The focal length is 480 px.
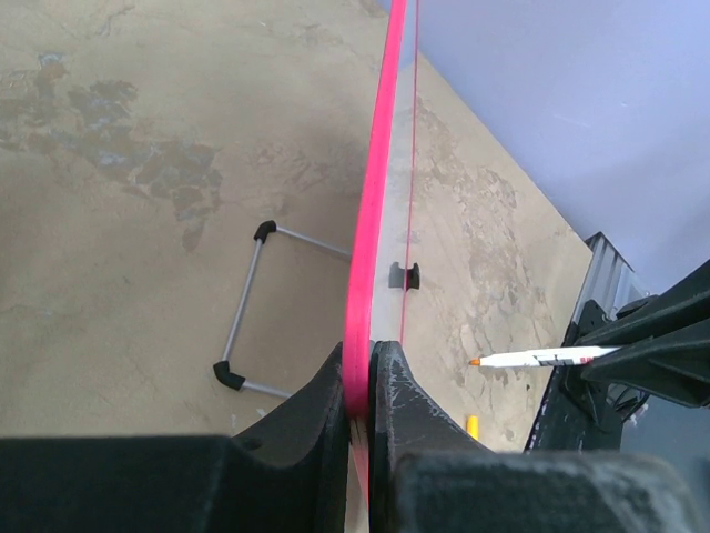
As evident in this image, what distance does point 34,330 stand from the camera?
31.5 cm

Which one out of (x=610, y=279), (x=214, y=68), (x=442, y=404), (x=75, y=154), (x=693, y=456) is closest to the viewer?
(x=75, y=154)

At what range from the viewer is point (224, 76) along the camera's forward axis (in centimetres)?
51.5

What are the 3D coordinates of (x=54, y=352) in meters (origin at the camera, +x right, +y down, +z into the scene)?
(-0.188, 0.054, 0.315)

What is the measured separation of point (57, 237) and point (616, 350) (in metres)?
0.378

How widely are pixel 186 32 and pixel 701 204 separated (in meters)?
0.773

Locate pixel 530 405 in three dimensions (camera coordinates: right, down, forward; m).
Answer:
(0.202, 0.160, 0.529)

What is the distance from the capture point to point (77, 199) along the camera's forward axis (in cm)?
37.0

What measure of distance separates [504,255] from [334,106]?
298 mm

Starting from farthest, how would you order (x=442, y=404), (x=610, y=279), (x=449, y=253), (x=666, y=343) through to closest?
(x=610, y=279) → (x=449, y=253) → (x=442, y=404) → (x=666, y=343)

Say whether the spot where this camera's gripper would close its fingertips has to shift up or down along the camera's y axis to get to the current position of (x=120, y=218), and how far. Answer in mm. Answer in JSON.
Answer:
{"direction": "up", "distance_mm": 63}

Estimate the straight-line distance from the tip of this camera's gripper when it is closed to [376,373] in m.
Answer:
0.035

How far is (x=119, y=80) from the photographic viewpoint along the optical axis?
441mm

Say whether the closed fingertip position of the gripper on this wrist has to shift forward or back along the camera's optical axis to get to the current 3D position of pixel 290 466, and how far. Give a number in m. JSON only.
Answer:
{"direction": "back", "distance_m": 0.097}

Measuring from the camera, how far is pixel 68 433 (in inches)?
11.69

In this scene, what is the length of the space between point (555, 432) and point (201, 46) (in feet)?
1.882

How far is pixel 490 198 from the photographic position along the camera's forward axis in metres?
0.695

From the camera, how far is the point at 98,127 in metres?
0.408

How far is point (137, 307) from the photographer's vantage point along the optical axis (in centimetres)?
35.4

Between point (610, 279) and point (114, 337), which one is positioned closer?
point (114, 337)

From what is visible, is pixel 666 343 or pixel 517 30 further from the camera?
pixel 517 30

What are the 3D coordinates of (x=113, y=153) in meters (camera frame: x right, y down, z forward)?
(-0.195, -0.091, 0.403)

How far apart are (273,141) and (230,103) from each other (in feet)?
0.183

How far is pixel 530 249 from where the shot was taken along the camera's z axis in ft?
2.265

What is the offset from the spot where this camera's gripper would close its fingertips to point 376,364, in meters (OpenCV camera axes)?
(0.000, -0.002, -0.029)

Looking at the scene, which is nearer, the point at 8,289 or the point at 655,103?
the point at 8,289

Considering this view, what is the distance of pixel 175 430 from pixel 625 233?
2.585 feet
